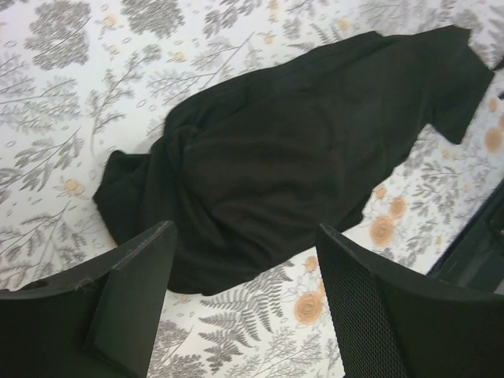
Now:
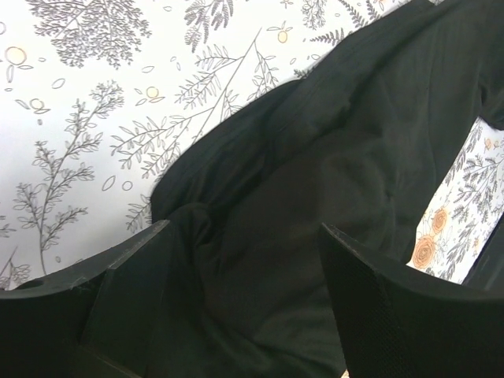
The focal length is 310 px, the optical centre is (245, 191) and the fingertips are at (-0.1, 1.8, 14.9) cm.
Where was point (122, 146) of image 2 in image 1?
[154, 83]
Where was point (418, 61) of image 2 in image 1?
[369, 70]
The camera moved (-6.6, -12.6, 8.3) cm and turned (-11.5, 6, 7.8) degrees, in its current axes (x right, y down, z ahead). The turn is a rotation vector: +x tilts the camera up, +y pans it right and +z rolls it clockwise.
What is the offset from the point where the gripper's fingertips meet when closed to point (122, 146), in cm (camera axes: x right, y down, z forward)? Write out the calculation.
Same point in image 1: (154, 83)
Lens distortion: small
With the camera's turn undone = (154, 83) rotated by (11.5, -6, -7.8) degrees = (86, 19)
Shift in y = 19 - 146 = -127 px
Pixels from centre = 19 - 191 = -172 px
Depth = (focal length * move down - pixels from centre * move ahead) / shift = (310 * (-12.6) - (-172) * 8.3) / (-127) = (-3906 - (-1427.6)) / (-127) = -2478.4 / (-127) = 19.5 cm
Right of the camera = (x - centre x) * depth / focal length = (122 - 245) * 19.5 / 310 = -7.7 cm
Down from the camera = (y - centre y) * depth / focal length = (146 - 191) * 19.5 / 310 = -2.8 cm
From the fingertips = (right, down, depth) - fingertips = (-7.7, -2.8, 19.5) - (-0.1, 1.8, 14.9) = (-7.6, -4.6, 4.6) cm
Between the fingers? no
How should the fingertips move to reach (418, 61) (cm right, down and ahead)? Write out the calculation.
Same point in image 1: (369, 70)
Lens distortion: small
With the camera's turn undone = (369, 70) rotated by (11.5, -6, -7.8) degrees = (321, -18)
Shift in x = 321 - 418 = -97 px
Pixels from centre = 321 - 245 = 76 px
Depth = (focal length * move right - pixels from centre * move ahead) / shift = (310 * (-6.6) - 76 * 8.3) / (-97) = (-2046 - 630.8) / (-97) = -2676.8 / (-97) = 27.6 cm
Right of the camera ~ 15.6 cm
Down from the camera ~ -11.7 cm
From the fingertips = (right, down, depth) - fingertips = (15.6, -11.7, 27.6) - (-0.1, 1.8, 14.9) = (15.7, -13.5, 12.7) cm
Between the fingers? no
